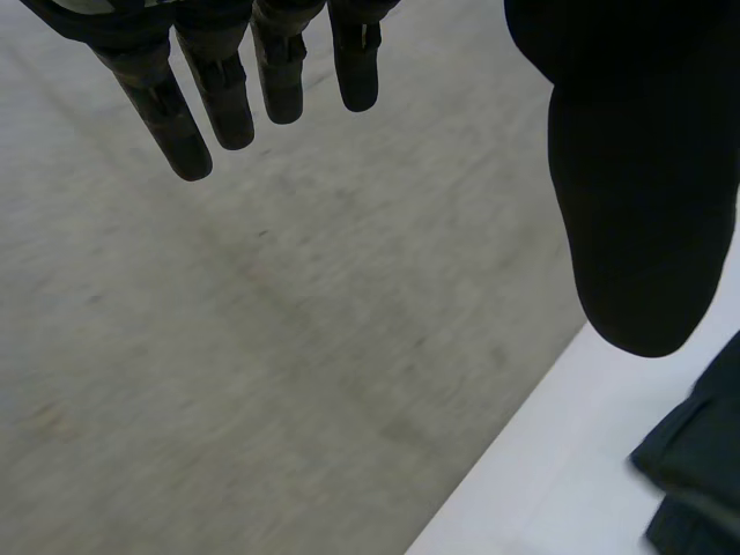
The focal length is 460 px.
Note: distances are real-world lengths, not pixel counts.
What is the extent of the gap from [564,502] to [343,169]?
1.653 ft

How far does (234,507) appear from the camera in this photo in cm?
52.8

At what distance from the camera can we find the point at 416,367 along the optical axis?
62.7 cm

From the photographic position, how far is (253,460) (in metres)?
0.546

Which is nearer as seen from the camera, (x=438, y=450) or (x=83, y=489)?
(x=83, y=489)

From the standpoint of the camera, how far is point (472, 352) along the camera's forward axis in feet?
2.142

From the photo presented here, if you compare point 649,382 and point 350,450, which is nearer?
point 649,382

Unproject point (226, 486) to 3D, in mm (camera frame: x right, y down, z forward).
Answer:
(-171, 242, 532)

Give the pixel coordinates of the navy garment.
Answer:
(700,464)

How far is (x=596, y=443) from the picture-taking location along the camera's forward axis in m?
0.440

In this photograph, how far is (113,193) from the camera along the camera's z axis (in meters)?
0.586

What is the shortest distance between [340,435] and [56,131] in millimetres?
542

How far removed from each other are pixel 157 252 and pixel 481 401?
0.479 m

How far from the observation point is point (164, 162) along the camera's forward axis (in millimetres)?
613

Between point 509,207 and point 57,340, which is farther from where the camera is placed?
point 509,207

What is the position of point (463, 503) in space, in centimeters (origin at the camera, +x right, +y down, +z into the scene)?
(11.1, 26.9, 54.6)

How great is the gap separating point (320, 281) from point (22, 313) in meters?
0.354

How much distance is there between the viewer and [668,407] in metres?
0.401
